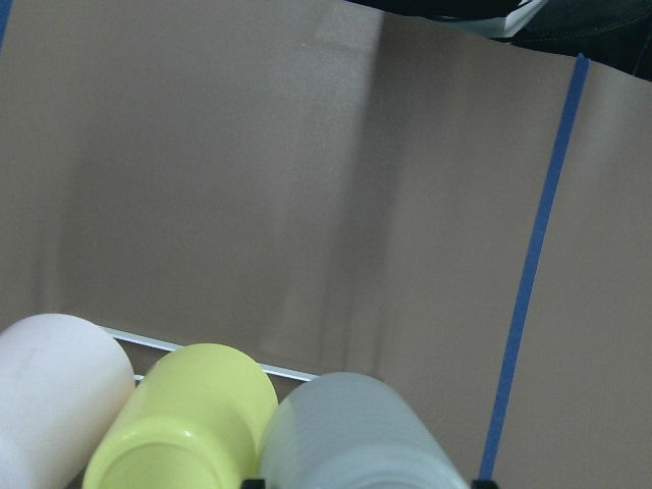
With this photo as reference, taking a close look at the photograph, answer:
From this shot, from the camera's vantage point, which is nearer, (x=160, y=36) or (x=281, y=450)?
(x=281, y=450)

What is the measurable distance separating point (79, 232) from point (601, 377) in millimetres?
389

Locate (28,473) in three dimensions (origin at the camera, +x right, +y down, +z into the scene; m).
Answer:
(-0.106, 0.082, 0.166)

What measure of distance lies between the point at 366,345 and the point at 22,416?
0.707 ft

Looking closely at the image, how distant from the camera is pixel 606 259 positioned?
351 millimetres

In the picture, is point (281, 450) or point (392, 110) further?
point (392, 110)

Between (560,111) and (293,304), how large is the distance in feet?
0.794

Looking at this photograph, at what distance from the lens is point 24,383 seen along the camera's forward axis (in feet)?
0.607

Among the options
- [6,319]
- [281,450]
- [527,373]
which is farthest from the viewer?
[527,373]

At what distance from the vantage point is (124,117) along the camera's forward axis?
323 millimetres

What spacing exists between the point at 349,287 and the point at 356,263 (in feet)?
0.059

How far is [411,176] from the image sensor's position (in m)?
0.339

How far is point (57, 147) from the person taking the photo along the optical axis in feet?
1.048

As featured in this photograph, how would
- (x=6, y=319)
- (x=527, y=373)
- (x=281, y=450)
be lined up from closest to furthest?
1. (x=281, y=450)
2. (x=6, y=319)
3. (x=527, y=373)

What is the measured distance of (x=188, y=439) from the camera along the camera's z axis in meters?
0.167

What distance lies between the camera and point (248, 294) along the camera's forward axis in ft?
1.081

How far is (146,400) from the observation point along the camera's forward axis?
185 millimetres

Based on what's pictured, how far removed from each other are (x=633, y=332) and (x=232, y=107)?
33.8cm

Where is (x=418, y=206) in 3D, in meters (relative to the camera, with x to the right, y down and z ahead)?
(0.066, -0.027, 0.340)

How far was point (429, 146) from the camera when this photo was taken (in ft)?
1.117

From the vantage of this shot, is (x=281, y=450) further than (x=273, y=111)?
No

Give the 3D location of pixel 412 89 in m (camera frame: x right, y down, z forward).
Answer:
(0.061, -0.111, 0.340)

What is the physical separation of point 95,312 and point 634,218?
0.395 metres
